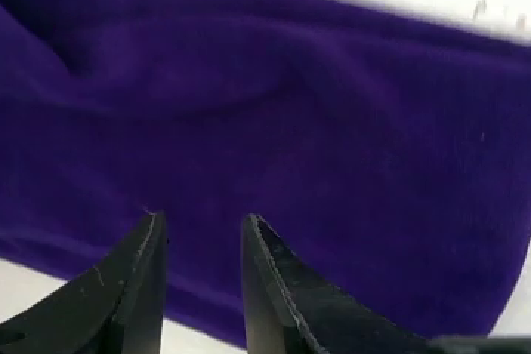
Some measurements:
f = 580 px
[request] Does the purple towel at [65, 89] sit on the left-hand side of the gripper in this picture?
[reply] Yes.
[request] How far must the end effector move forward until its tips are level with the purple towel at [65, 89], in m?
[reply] About 0.096 m.
